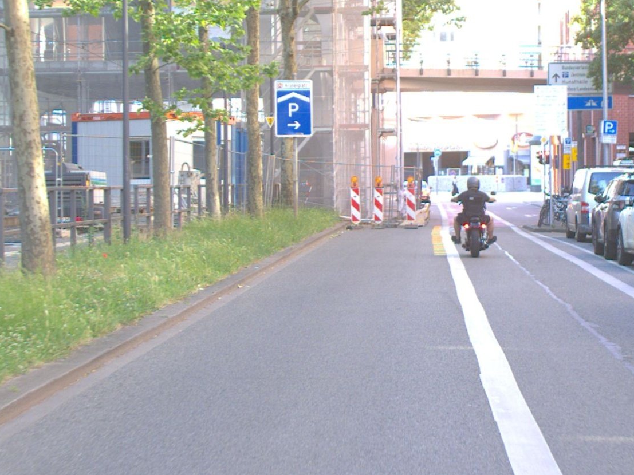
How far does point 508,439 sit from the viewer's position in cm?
1155

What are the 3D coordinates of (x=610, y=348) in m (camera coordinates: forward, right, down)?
(17.70, 2.64, 0.99)

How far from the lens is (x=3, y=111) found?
73.0 metres

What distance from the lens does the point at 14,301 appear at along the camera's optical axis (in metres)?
15.8

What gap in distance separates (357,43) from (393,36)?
306cm

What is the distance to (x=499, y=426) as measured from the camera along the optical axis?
12043 millimetres

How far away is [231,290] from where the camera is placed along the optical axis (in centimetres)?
2388

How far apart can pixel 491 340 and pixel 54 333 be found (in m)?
4.87

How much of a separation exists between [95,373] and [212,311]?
6860 millimetres

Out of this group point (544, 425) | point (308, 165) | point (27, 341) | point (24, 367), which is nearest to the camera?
point (544, 425)

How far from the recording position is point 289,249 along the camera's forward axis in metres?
35.6

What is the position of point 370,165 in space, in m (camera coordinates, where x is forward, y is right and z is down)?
(66.23, 1.80, -2.43)

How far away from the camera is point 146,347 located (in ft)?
55.8

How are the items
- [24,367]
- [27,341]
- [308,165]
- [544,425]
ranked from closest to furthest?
[544,425] < [24,367] < [27,341] < [308,165]

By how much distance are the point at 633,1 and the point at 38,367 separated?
4703cm

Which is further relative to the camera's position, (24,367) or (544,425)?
(24,367)

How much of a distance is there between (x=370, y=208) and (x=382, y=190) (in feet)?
24.8

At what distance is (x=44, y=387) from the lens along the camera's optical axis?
13067 millimetres

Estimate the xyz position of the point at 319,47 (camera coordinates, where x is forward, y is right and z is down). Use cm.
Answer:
(6543, 10, -629)

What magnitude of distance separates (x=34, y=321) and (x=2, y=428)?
4553mm

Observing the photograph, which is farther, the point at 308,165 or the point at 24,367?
the point at 308,165

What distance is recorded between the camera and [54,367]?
14.2 m
